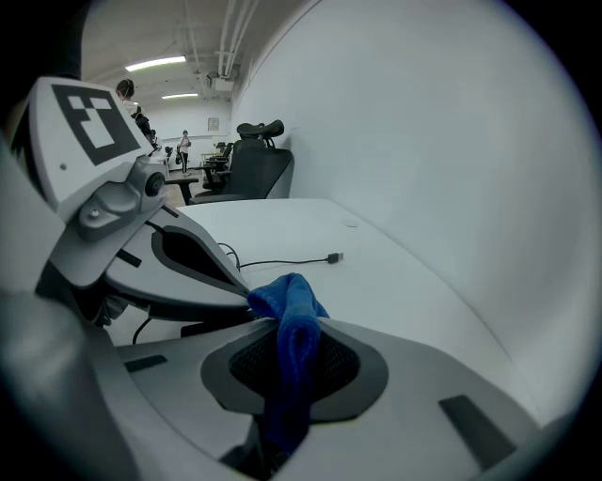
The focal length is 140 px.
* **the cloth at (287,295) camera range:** 110 mm
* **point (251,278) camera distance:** 187 mm
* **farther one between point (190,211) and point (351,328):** point (190,211)
